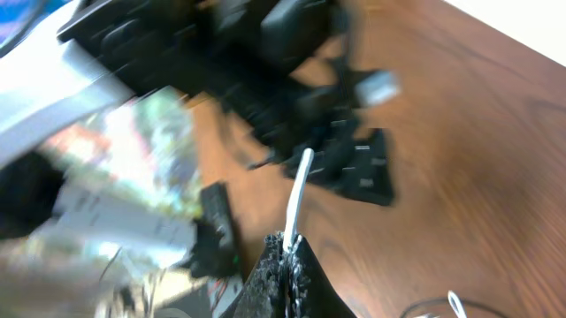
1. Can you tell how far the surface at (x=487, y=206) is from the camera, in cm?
Estimated at 47.4 centimetres.
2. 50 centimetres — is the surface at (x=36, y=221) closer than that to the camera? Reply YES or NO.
YES
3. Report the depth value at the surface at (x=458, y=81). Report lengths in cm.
Looks like 62.4 centimetres.
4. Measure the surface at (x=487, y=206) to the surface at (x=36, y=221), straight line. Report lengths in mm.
My estimate is 617 millimetres.
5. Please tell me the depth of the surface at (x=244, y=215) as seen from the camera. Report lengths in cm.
I'd estimate 64.3 centimetres.
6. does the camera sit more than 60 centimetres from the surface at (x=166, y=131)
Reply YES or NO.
YES
